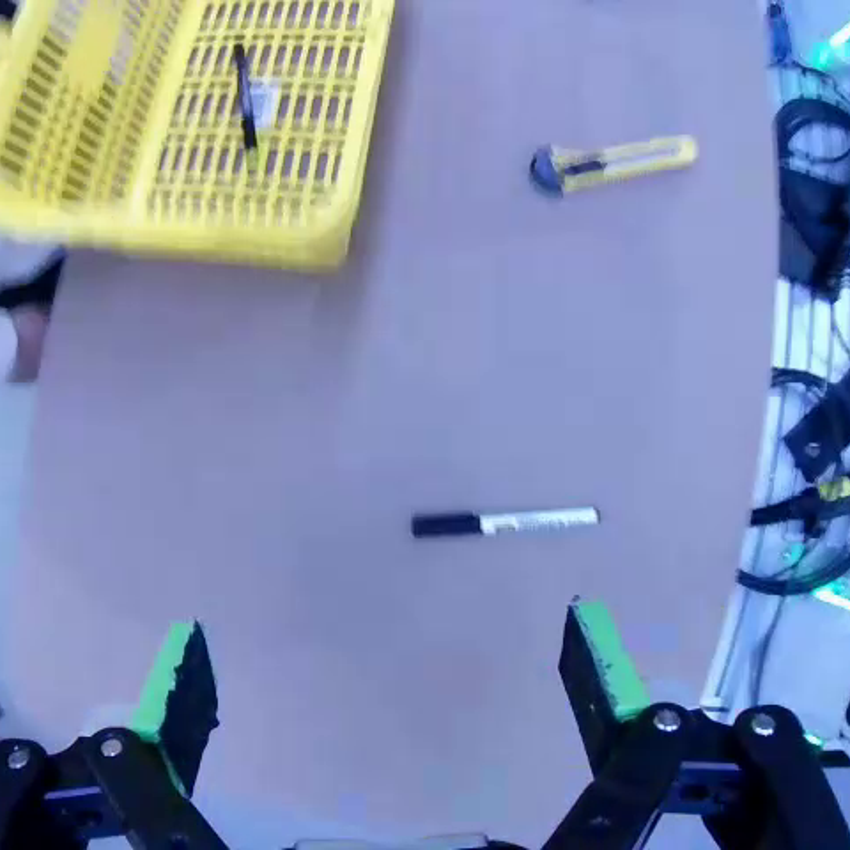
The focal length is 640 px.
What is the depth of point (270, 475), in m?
0.479
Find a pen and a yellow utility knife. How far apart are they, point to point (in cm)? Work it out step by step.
Pen: at (530, 521), depth ≈ 45.5 cm
Yellow utility knife: at (562, 172), depth ≈ 45.1 cm
Gap in the image plane ≈ 26.7 cm
Depth gap = 45.5 - 45.1 = 0.4 cm
Total distance = √(gap in the image plane² + depth gap²) = √(26.7² + 0.4²) = 26.7 cm
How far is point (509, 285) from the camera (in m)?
0.463
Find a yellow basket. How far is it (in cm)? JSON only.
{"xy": [101, 137], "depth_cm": 43.3}
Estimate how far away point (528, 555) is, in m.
0.456
